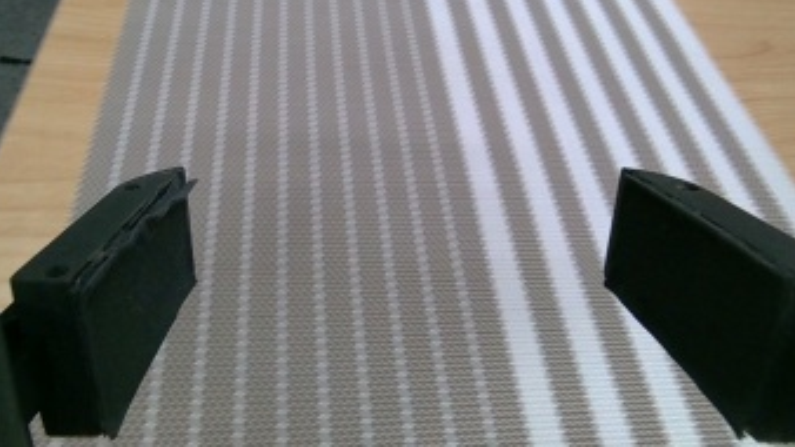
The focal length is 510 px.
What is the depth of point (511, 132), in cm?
22.7
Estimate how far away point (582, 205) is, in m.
0.208
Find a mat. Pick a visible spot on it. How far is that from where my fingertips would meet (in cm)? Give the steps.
Where the fingertips would meet: pixel (398, 198), depth ≈ 11.4 cm
Mat: pixel (410, 116), depth ≈ 22.6 cm
Forward = object depth - fingertip depth = 22.6 - 11.4 = 11.2 cm
Right of the fingertips ≈ 1.5 cm
Down from the fingertips ≈ -2.9 cm
Distance = sqrt(forward^2 + right^2 + down^2) = sqrt(11.2^2 + 1.5^2 + (-2.9)^2) = 11.7 cm
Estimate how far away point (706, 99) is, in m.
0.252
